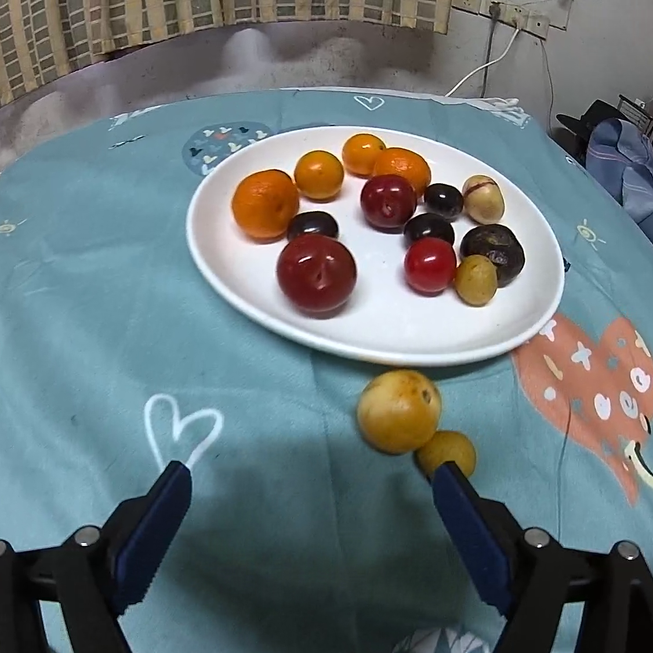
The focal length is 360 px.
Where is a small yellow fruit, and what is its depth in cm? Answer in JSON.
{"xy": [399, 406], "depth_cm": 14.2}
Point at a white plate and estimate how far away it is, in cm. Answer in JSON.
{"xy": [386, 323], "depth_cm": 19.3}
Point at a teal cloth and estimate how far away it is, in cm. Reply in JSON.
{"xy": [312, 558], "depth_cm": 13.7}
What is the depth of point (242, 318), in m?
0.198
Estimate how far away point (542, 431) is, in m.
0.163
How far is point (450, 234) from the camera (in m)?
0.205
